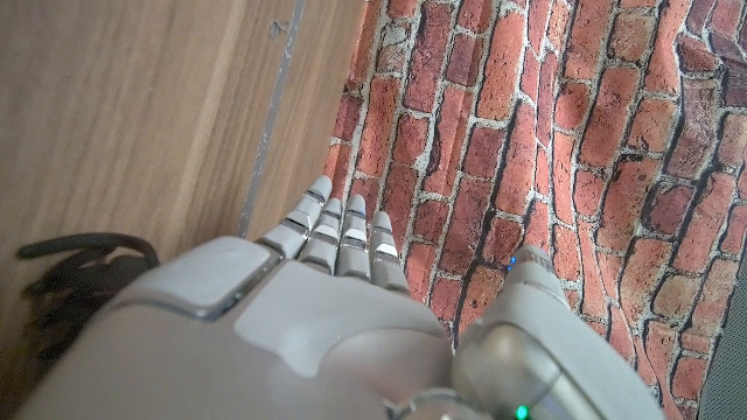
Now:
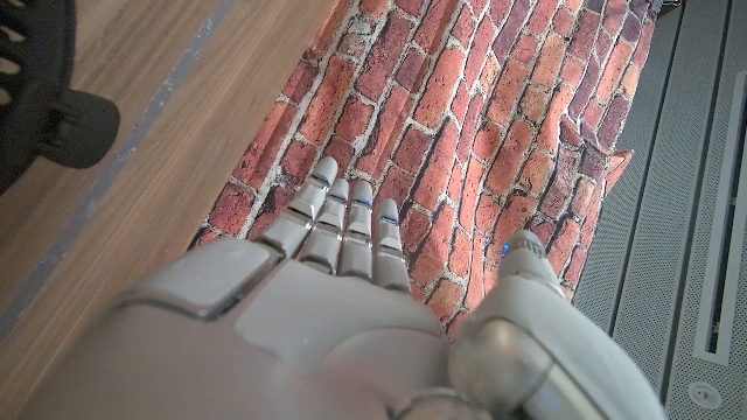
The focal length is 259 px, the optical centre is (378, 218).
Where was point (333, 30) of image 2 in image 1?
[367, 51]
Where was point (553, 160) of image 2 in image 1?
[677, 102]
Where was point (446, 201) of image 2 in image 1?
[536, 198]
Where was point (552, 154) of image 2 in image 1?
[674, 95]
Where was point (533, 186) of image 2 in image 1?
[651, 144]
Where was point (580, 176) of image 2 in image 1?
[726, 111]
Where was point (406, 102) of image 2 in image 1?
[464, 99]
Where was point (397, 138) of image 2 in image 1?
[462, 144]
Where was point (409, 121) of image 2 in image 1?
[472, 121]
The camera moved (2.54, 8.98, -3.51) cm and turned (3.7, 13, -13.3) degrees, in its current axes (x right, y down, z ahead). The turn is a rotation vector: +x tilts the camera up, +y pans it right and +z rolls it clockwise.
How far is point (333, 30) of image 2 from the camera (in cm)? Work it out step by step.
In image 1: (367, 51)
Lens distortion: small, but non-square pixels can throw off triangulation
Depth by eye ≈ 55.8 cm
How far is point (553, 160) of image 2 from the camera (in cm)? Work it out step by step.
In image 1: (677, 102)
Lens distortion: small, but non-square pixels can throw off triangulation
Depth by eye ≈ 64.7 cm
